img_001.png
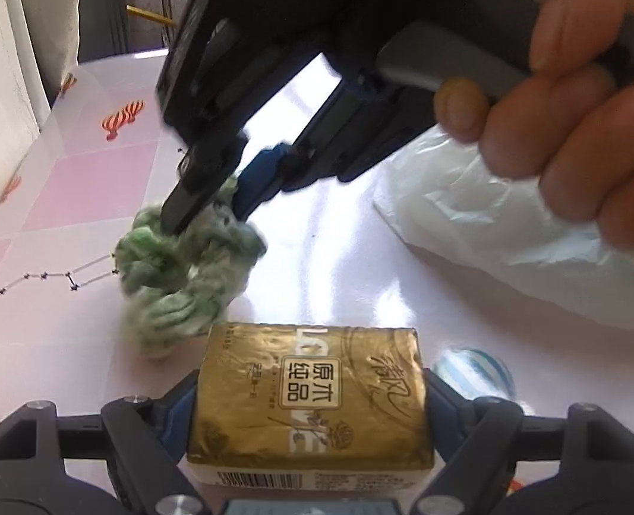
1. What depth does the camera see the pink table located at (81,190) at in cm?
30.9 centimetres
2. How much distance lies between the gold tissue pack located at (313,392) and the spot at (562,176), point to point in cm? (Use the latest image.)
8.4 centimetres
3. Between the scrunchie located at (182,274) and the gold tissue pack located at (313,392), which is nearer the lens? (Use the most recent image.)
the gold tissue pack
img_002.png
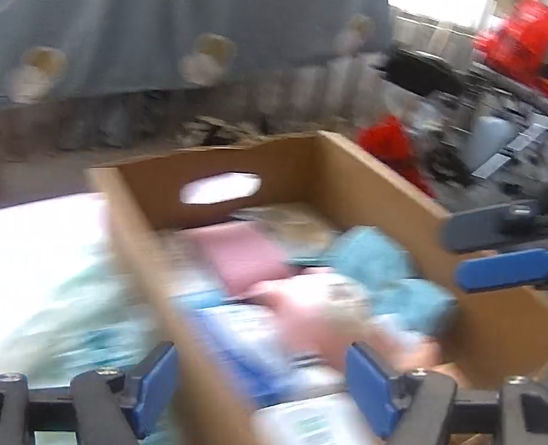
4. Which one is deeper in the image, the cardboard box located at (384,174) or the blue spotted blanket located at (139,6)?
the blue spotted blanket
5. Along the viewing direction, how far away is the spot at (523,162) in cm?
121.3 centimetres
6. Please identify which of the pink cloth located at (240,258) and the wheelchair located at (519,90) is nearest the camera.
the pink cloth
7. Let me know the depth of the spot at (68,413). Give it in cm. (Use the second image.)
8.4 centimetres
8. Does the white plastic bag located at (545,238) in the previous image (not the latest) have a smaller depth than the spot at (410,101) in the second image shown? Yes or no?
yes
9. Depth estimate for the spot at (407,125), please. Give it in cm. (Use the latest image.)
175.3 centimetres
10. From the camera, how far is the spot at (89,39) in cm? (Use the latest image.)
122.5 centimetres
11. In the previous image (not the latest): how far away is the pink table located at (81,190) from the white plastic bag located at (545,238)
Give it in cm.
32.0 centimetres
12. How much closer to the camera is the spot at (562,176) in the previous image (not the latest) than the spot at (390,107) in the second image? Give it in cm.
171.8 centimetres
